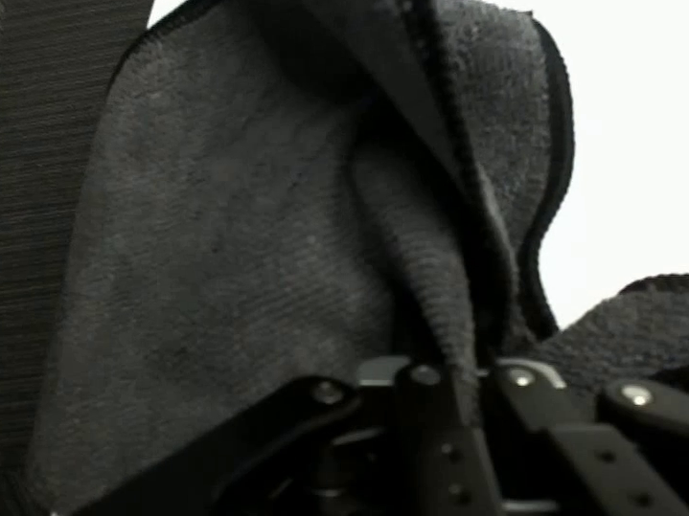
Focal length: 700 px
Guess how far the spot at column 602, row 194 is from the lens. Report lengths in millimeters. around 203 millimeters
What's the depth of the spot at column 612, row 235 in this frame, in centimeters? around 19.8 centimeters
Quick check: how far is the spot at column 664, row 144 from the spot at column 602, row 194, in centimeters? around 2.4 centimeters
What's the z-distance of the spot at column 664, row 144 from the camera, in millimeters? around 206 millimeters
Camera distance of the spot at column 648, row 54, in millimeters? around 216 millimeters
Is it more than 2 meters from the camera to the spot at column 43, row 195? nope
